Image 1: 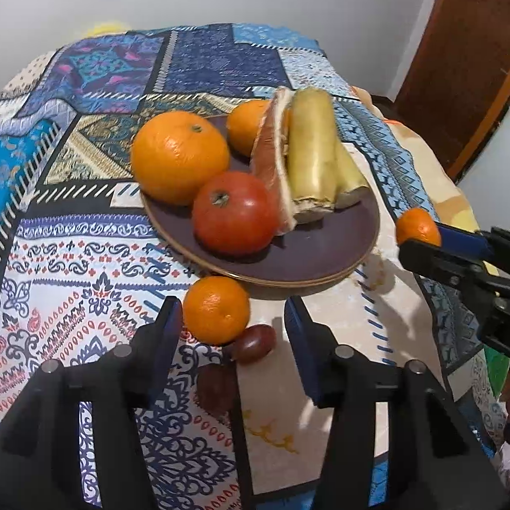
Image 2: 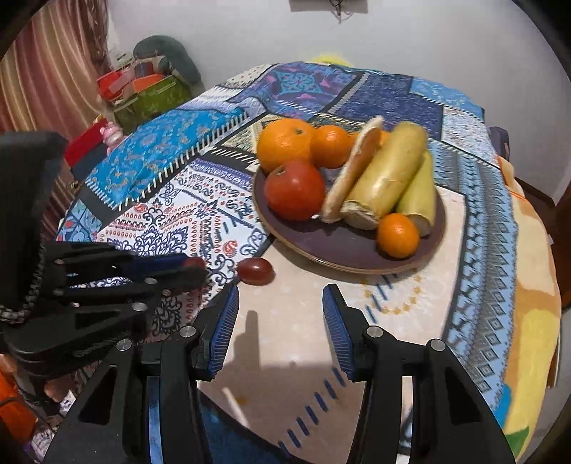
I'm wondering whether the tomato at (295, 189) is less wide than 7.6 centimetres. yes
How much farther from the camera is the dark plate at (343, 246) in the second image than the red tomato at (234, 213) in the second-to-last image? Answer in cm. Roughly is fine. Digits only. 4
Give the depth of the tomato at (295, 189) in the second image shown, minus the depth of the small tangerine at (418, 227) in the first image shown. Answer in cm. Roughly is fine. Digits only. 4
